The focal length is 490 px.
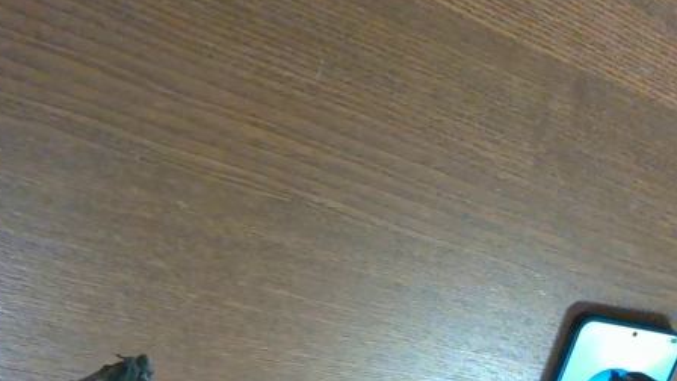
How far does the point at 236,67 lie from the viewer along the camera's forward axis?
0.711ft

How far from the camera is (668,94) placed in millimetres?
245

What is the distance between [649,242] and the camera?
0.262 meters

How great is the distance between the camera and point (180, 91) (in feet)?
0.708

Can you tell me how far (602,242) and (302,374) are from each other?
0.582 feet

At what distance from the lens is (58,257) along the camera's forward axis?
0.731 feet

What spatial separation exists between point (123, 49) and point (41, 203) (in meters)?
0.073

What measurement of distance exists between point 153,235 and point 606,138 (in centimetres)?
22.8

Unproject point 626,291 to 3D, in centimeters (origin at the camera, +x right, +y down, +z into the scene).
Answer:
(16.8, 5.8, 26.7)

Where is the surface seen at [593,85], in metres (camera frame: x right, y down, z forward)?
(0.129, -0.053, 0.238)

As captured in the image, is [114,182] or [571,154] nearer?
[114,182]

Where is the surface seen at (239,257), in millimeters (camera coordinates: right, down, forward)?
(-45, 32, 233)

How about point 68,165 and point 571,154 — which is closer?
point 68,165

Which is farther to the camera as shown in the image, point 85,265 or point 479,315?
point 479,315

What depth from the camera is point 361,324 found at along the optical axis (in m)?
0.248

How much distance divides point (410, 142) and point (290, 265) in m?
0.082

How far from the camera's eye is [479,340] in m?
0.260

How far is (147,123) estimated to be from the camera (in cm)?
21.7

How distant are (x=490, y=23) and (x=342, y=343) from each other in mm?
172

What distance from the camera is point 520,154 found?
0.791 feet

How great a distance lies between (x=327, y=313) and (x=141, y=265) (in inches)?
3.49
